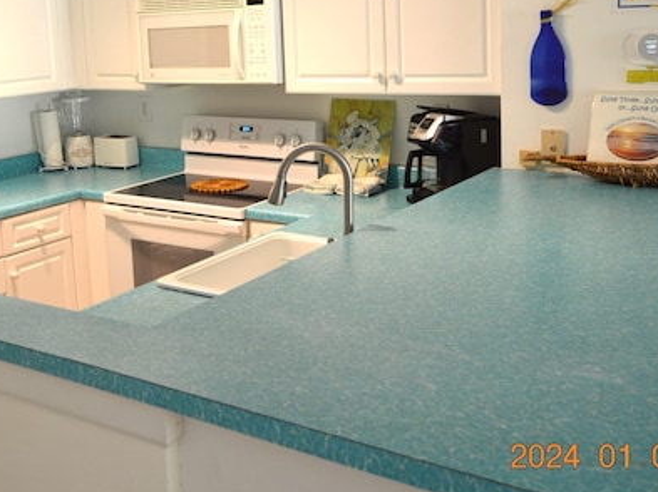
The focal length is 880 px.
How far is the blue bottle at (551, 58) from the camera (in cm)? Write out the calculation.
Endpoints: (548, 9), (548, 107)
Real size ≈ 29.4 cm
Apparent size = 107 − 9 = 98 px
Depth = focal length × real size ÷ apparent size = 880 × 29.4 ÷ 98 = 264.0 cm
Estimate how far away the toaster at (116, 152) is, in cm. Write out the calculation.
Endpoints: (93, 152), (139, 152)
Real size ≈ 21.9 cm
Apparent size = 139 − 93 = 46 px
Depth = focal length × real size ÷ apparent size = 880 × 21.9 ÷ 46 = 419.0 cm
